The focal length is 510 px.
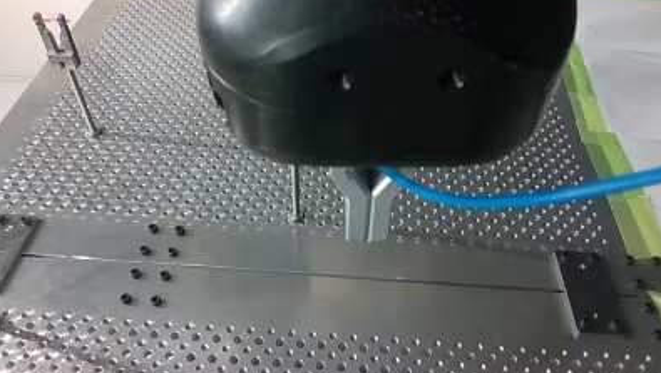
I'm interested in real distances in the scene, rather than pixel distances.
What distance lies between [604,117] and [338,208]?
42.4 centimetres

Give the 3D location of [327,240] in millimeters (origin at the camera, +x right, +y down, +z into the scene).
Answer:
(-4, 60, 568)

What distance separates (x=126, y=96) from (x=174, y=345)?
407mm

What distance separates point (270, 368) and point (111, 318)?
0.166 meters

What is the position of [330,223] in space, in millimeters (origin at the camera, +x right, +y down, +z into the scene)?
(0, 43, 585)

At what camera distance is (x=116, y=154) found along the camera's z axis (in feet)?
2.135

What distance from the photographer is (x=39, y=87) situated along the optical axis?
2.429 ft

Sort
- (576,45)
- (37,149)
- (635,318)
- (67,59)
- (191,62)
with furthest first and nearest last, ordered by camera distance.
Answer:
(576,45)
(191,62)
(37,149)
(67,59)
(635,318)

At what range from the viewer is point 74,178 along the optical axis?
62.1cm

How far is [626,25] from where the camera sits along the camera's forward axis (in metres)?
0.919

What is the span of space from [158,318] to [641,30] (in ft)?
3.020

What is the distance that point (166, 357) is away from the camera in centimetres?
47.1

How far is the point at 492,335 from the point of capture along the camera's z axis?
494mm

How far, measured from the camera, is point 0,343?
1.557 ft

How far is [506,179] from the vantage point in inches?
25.24

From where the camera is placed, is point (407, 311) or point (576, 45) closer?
point (407, 311)

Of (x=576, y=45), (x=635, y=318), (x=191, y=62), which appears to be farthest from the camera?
(x=576, y=45)

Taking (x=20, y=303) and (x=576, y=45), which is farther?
(x=576, y=45)

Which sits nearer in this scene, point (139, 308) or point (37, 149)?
point (139, 308)

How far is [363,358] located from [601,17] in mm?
806

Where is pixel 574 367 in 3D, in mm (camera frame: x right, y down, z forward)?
(228, 169, 475)

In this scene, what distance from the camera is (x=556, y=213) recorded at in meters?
0.605

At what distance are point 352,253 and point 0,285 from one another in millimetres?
362
